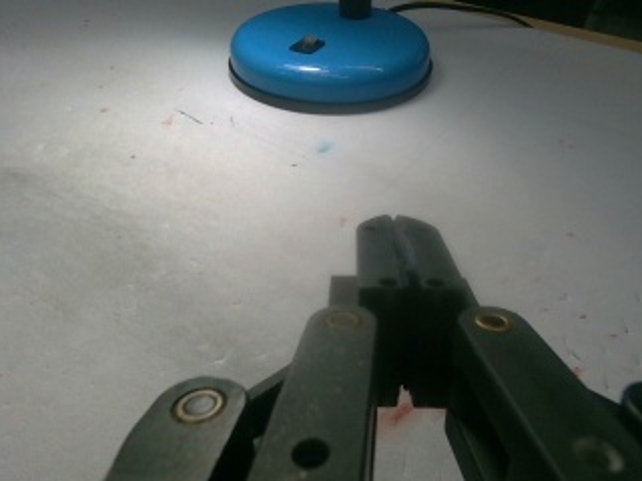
> Distance, the small switch at 307,43 to the spot at pixel 506,43?
185mm
> Does the small switch at 307,43 appear closer to the camera than the spot at pixel 506,43 in this picture? (Y/N)
Y
> Which lies at the greater depth: the spot at pixel 267,287 or the spot at pixel 41,169?
the spot at pixel 41,169
> Does the spot at pixel 500,453 lie farther from the camera than the spot at pixel 560,59? (Y/N)
N
> Check whether the spot at pixel 428,331 lies at a greater depth than the spot at pixel 65,459. (Y/N)
N
